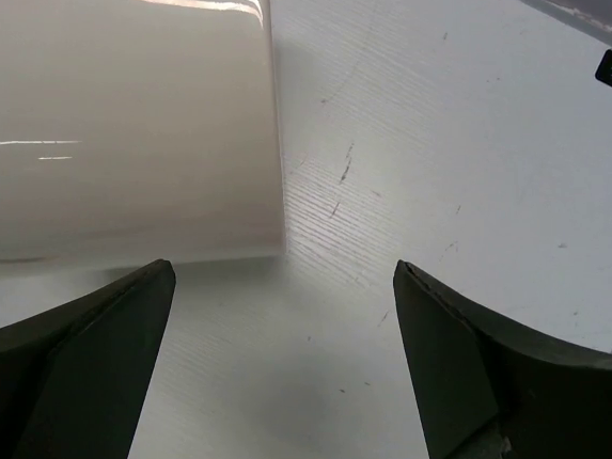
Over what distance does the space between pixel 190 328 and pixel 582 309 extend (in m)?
0.342

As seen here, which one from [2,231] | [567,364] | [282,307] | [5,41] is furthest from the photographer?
[282,307]

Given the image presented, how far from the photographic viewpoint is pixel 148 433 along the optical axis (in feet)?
1.152

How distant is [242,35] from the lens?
135mm

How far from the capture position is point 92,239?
0.586 feet

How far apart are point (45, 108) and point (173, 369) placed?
27.3cm

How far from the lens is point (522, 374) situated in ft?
0.221

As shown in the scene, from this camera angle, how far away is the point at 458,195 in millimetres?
374

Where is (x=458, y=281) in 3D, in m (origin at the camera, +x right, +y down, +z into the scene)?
(0.133, 0.045, 0.366)

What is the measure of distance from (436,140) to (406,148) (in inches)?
1.13

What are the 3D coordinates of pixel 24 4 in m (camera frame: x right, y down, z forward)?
(-0.089, -0.071, 0.129)

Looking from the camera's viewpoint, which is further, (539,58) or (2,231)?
(539,58)

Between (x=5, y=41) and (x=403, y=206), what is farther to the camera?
(x=403, y=206)

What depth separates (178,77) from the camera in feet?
0.452

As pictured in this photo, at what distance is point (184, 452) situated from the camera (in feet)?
1.149

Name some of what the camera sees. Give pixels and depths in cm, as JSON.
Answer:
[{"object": "white table", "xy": [439, 176], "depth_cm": 37.6}]

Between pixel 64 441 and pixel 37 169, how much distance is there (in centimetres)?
10.4

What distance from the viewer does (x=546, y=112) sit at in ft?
1.259
